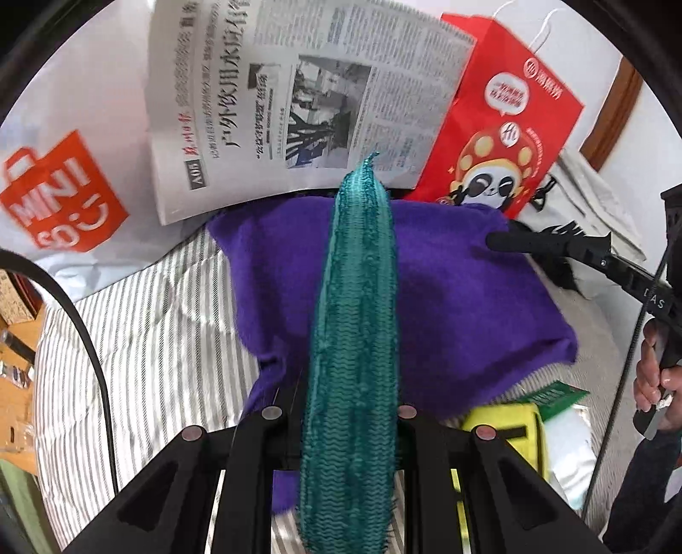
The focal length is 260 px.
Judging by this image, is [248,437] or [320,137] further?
[320,137]

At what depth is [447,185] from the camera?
278mm

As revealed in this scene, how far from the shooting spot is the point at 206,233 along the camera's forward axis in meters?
0.23

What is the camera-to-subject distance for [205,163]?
0.467 feet

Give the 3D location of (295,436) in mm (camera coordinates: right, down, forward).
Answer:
(-13, 44, 74)

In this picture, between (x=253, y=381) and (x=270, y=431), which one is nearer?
(x=270, y=431)

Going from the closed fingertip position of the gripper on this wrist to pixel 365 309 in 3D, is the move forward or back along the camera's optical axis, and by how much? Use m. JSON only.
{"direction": "back", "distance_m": 0.043}

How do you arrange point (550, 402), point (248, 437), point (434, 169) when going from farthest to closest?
point (434, 169), point (550, 402), point (248, 437)

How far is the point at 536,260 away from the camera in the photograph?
0.34 metres

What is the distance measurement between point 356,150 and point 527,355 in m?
0.27

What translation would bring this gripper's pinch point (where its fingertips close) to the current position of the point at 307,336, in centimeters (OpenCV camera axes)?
(-2.2, -0.5, 6.5)

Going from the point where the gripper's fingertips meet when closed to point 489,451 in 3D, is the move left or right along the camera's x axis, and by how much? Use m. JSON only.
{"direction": "right", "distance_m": 0.045}

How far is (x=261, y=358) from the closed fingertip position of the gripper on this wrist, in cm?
4.3

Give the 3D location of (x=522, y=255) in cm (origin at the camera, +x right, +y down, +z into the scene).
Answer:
(24.5, -5.4, 27.9)

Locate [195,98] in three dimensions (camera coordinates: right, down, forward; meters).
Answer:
(-0.097, -0.136, 0.121)

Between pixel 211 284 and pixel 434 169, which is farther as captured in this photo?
pixel 434 169

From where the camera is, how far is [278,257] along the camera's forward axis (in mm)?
220

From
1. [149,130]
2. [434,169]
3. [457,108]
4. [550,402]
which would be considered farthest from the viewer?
[434,169]

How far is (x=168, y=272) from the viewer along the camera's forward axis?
0.668ft

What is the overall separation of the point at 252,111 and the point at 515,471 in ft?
0.81

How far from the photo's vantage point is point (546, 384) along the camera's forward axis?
0.22 meters

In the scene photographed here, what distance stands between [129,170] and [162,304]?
0.12 metres

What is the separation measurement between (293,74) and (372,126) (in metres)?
0.09

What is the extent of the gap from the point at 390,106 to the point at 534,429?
11.44 inches

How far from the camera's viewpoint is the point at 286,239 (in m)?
0.23

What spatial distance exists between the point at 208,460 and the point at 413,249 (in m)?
0.26

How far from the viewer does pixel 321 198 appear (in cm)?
23.6
